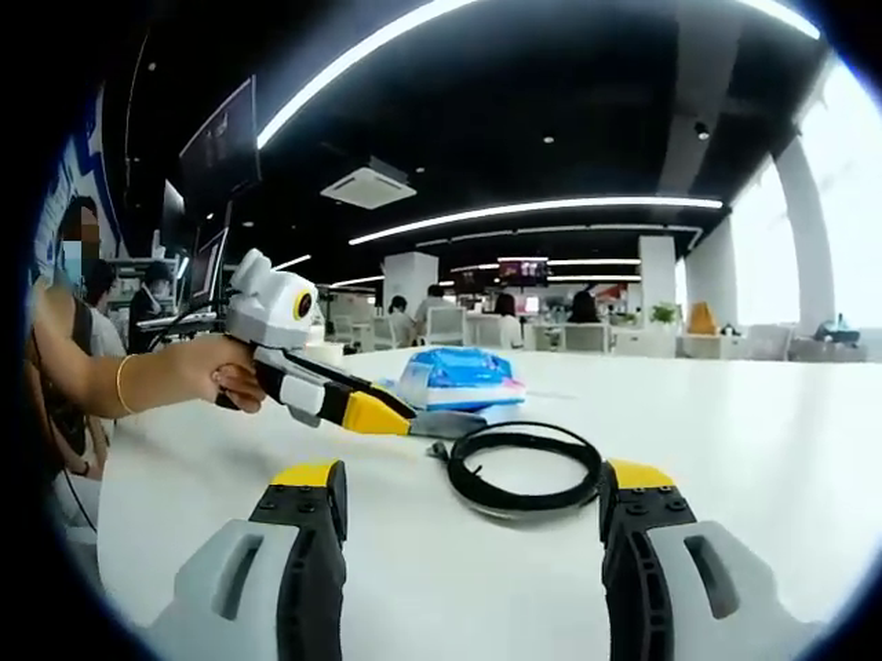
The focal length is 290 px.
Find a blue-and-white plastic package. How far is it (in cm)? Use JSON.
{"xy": [445, 378], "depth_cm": 30.6}
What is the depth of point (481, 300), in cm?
402.2
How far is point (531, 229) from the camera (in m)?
5.27
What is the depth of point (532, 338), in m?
3.49
